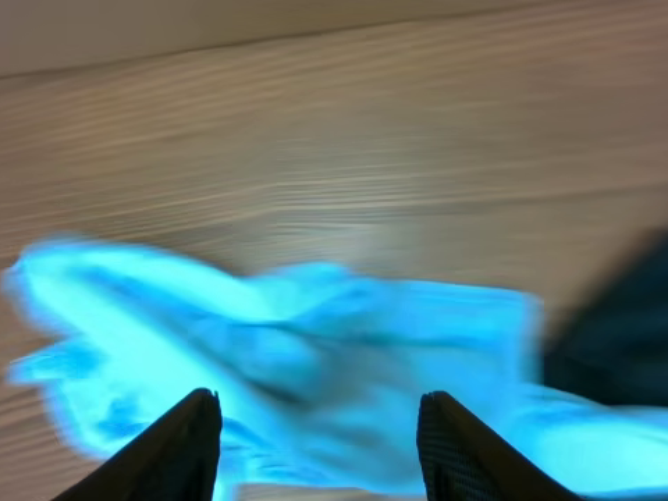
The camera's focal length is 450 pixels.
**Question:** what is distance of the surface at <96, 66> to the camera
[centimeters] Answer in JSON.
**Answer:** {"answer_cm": 39.1}

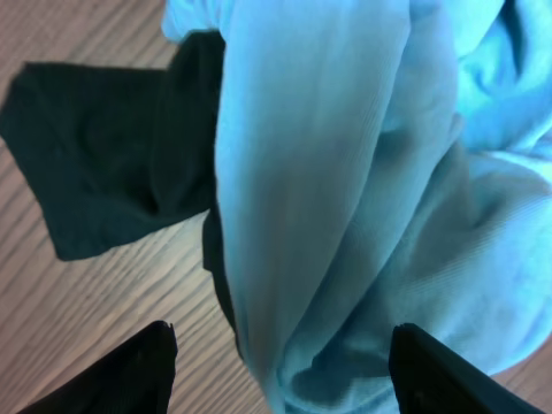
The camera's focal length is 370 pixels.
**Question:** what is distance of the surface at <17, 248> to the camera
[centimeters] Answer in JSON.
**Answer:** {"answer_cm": 22.8}

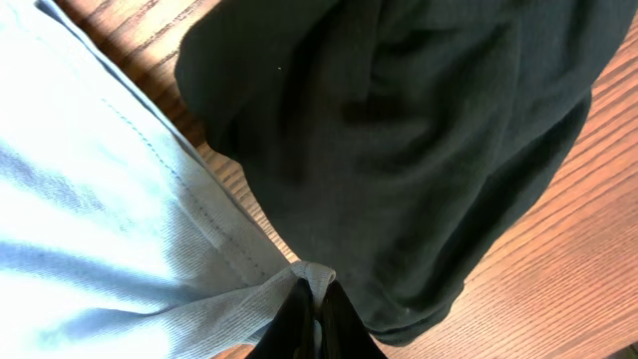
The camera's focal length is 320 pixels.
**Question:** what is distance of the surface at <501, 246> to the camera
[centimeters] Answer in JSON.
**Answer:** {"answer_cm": 20.0}

